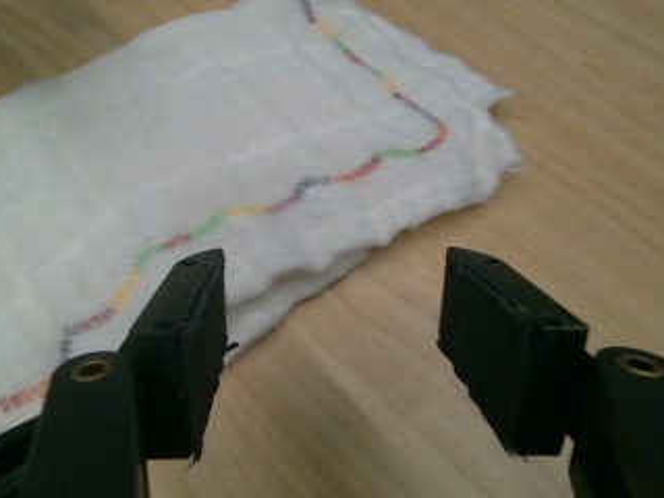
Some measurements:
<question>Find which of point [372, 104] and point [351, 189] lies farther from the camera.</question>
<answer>point [372, 104]</answer>
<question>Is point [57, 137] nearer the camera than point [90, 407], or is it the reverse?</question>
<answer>point [90, 407]</answer>
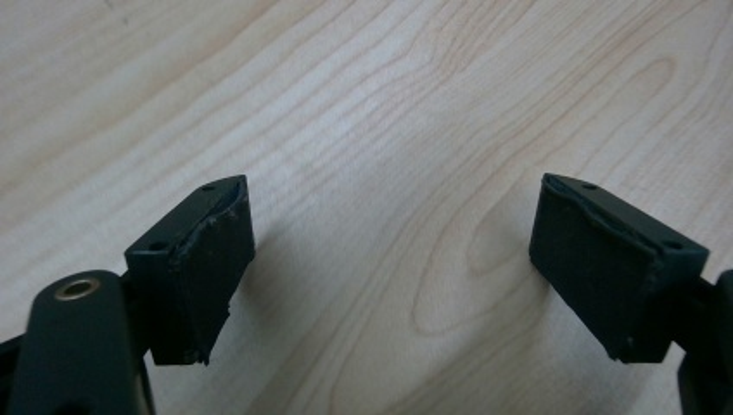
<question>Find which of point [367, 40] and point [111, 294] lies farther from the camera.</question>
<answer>point [367, 40]</answer>
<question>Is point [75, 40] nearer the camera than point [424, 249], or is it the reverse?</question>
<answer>point [424, 249]</answer>
